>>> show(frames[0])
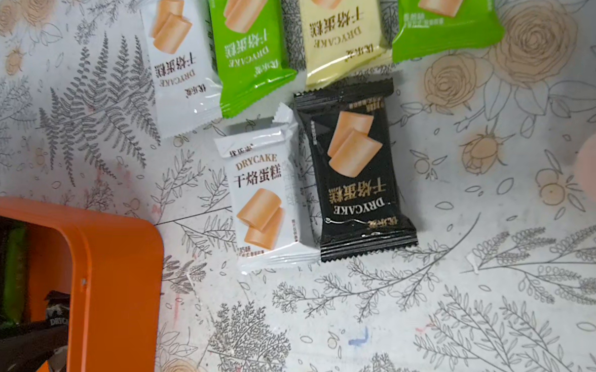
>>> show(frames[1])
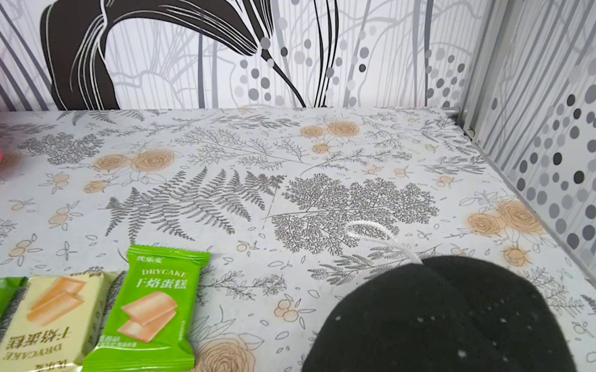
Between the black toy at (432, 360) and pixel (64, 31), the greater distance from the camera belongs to pixel (64, 31).
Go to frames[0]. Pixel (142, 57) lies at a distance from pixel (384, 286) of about nine inches.
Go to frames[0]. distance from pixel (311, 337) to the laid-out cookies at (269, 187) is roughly three inches
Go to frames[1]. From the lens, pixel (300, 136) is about sixteen inches away.
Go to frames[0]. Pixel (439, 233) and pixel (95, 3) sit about twelve inches from each other.
